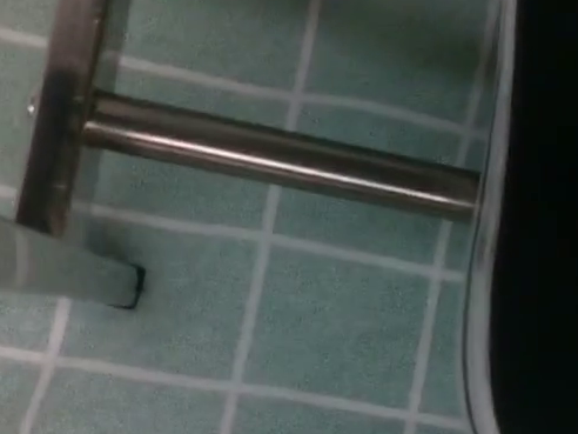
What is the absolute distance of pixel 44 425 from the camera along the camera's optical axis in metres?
0.279

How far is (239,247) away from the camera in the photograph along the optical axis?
28.7 cm

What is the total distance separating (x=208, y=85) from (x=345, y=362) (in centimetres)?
8.3

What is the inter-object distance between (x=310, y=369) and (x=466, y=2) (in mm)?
111

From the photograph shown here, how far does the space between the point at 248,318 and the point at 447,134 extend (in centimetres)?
7.4

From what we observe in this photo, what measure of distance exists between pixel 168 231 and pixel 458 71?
0.296 ft

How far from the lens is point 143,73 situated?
0.292 metres

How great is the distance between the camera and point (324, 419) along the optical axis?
0.282 meters

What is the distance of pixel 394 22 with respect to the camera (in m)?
0.295

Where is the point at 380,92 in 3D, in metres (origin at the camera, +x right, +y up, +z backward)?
(0.025, 0.034, -0.293)

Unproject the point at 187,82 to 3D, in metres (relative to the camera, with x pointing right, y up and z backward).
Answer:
(-0.026, 0.035, -0.292)

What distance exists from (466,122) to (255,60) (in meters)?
0.060

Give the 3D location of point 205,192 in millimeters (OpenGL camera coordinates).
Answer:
(-22, 6, -288)

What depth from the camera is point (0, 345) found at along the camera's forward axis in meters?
0.282

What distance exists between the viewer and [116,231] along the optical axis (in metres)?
0.286

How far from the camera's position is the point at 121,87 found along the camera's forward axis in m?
0.291

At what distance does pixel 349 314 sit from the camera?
0.936 feet

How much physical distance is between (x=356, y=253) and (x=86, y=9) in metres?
0.091
